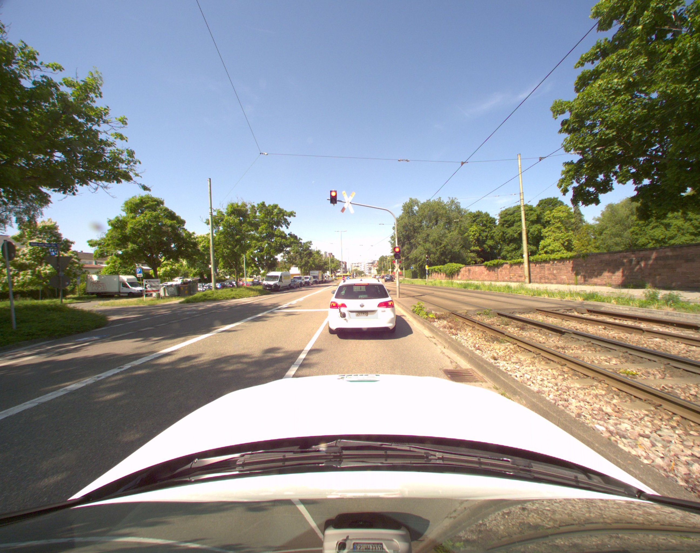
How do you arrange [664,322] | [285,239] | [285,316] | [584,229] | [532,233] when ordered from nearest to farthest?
[664,322] < [285,316] < [285,239] < [584,229] < [532,233]

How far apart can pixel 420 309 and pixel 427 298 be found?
5.19m

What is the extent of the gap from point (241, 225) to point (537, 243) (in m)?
82.9

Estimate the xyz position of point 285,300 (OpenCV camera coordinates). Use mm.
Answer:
(-4731, 1730, 17812)

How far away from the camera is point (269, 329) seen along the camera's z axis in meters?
7.72

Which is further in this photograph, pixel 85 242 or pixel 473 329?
pixel 85 242

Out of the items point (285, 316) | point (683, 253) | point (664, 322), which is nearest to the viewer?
point (664, 322)

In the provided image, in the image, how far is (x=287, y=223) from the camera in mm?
37313

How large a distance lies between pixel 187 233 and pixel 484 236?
7610 cm

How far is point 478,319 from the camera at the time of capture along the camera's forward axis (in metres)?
8.57

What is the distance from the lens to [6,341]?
7404mm

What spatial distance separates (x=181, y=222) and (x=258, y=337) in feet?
89.0

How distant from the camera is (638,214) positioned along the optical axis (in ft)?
43.6

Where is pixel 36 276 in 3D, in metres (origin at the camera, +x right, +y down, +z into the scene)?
(-34.32, 0.13, 28.25)

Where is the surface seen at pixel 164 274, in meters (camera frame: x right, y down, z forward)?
(-36.00, -0.02, 49.62)

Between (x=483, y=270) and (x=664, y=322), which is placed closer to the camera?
(x=664, y=322)

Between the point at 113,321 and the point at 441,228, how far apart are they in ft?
161

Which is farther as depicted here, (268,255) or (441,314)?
(268,255)

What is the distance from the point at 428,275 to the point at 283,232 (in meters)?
32.2

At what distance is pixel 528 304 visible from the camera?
10331 mm

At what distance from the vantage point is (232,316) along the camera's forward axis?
35.3ft

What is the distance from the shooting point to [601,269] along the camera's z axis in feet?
51.8

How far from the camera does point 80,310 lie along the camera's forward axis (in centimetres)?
1155
